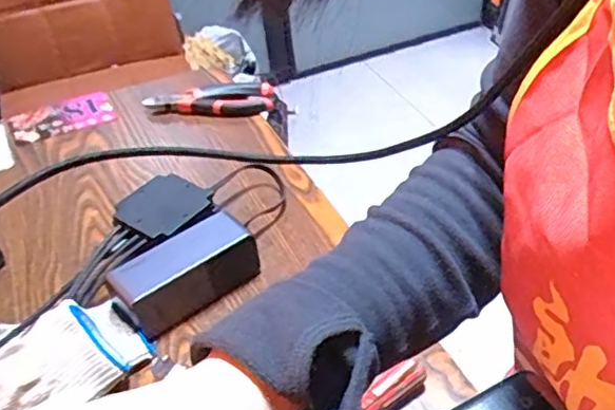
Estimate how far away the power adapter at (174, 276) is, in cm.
57.5
